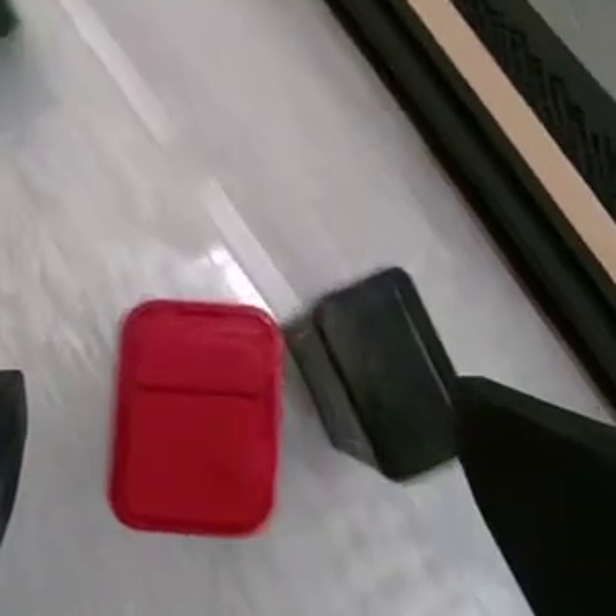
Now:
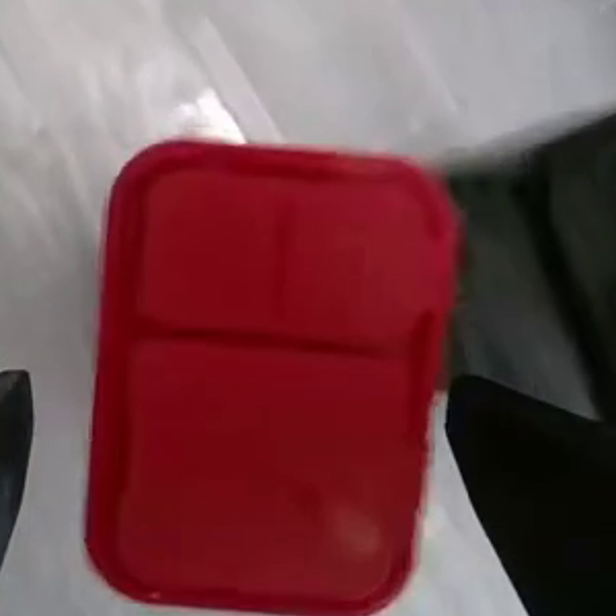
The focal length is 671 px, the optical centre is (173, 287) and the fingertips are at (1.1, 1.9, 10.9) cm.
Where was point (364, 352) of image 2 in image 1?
[244, 396]
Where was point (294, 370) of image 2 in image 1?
[211, 406]
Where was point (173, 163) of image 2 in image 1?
[151, 312]
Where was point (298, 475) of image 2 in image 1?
[215, 458]
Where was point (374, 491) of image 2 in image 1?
[253, 466]
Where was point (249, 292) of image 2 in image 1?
[187, 369]
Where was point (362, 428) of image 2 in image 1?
[245, 433]
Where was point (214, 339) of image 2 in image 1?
[172, 392]
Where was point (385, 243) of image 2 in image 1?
[249, 344]
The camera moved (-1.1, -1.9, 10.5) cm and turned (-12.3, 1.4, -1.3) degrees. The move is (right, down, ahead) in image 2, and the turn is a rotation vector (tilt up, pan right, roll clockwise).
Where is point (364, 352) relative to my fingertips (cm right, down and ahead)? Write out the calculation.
In image 1: (244, 396)
Lens distortion: small
Without the rotation = (244, 396) rotated by (12.3, -1.4, 1.3) degrees = (226, 252)
Disparity in x = 226 - 364 = -138 px
Pixels from centre = 226 - 173 = 53 px
Depth = (focal length · move right - pixels from centre · move ahead) / disparity = (671 · (-1.1) - 53 · 10.5) / (-138) = (-738.1 - 556.5) / (-138) = -1294.6 / (-138) = 9.4 cm
Right of the camera = (x - centre x) · depth / focal length = (364 - 173) · 9.4 / 671 = 2.7 cm
Down from the camera = (y - centre y) · depth / focal length = (352 - 287) · 9.4 / 671 = 0.9 cm
Offset = (right, down, depth) - fingertips = (2.7, 0.9, 9.4) - (1.1, 1.9, 10.9) = (1.6, -1.0, -1.5) cm
Between the fingers? maybe
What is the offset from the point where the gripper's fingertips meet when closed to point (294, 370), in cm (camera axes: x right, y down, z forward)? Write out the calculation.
In image 1: (211, 406)
Lens distortion: small
Without the rotation = (211, 406) rotated by (12.3, -1.4, 1.3) degrees = (193, 261)
Disparity in y = 261 - 370 = -109 px
Pixels from centre = 261 - 287 = -26 px
Depth = (focal length · move down - pixels from centre · move ahead) / disparity = (671 · (-1.9) - (-26) · 10.5) / (-109) = (-1274.9 - (-273)) / (-109) = -1001.9 / (-109) = 9.2 cm
Right of the camera = (x - centre x) · depth / focal length = (294 - 173) · 9.2 / 671 = 1.7 cm
Down from the camera = (y - centre y) · depth / focal length = (370 - 287) · 9.2 / 671 = 1.1 cm
Offset = (right, down, depth) - fingertips = (1.7, 1.1, 9.2) - (1.1, 1.9, 10.9) = (0.6, -0.8, -1.7) cm
Between the fingers? maybe
